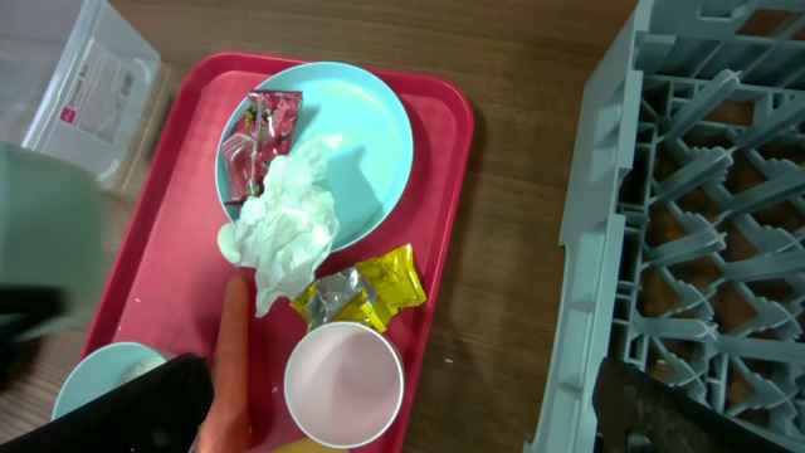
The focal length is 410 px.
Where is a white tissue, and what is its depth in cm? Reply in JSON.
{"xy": [278, 239], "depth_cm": 32.0}
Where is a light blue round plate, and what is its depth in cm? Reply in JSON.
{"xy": [354, 108], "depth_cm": 38.3}
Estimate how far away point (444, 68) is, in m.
0.388
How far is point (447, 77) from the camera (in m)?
0.386
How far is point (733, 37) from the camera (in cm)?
28.4
